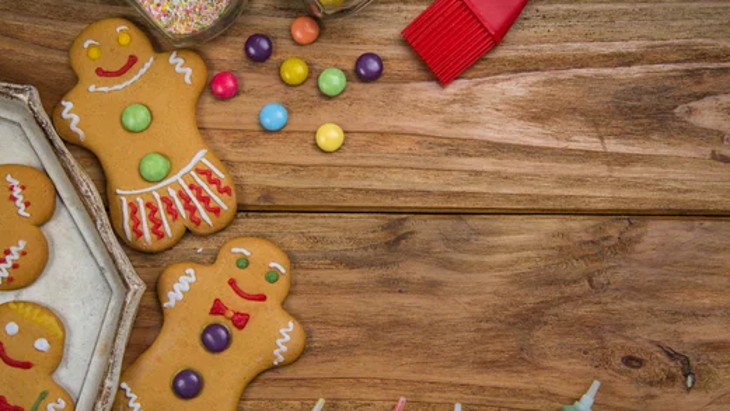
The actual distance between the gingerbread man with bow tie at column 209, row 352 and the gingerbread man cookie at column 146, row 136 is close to 116 mm.
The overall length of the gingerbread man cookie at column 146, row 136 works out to 120 mm.
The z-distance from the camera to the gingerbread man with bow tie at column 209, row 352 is 662 mm.
